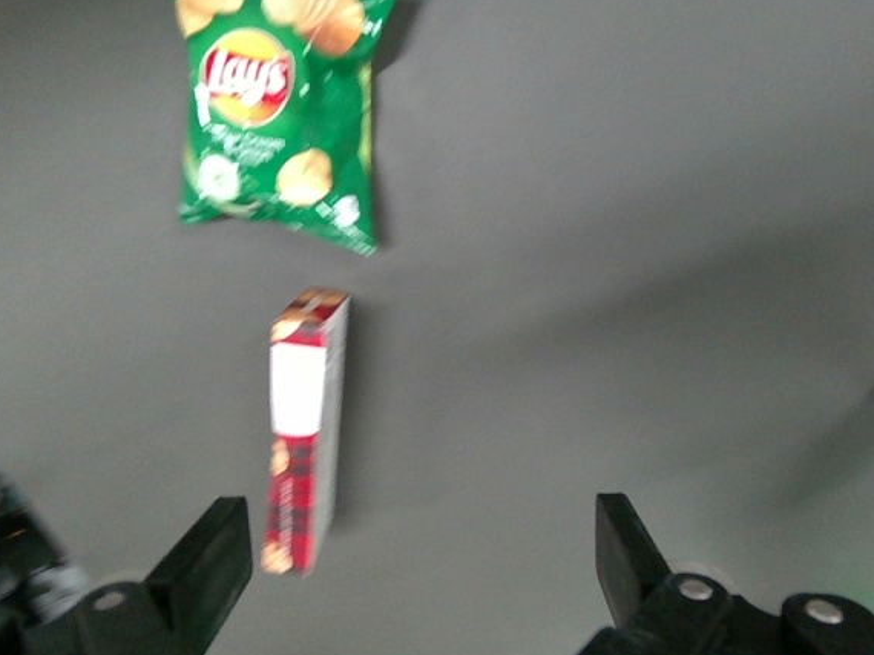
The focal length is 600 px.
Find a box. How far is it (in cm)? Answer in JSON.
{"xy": [308, 335], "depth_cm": 45.2}
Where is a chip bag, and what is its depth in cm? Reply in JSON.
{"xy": [281, 32], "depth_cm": 40.6}
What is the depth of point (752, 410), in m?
0.53
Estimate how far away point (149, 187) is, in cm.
51.6
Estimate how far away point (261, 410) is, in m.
0.57
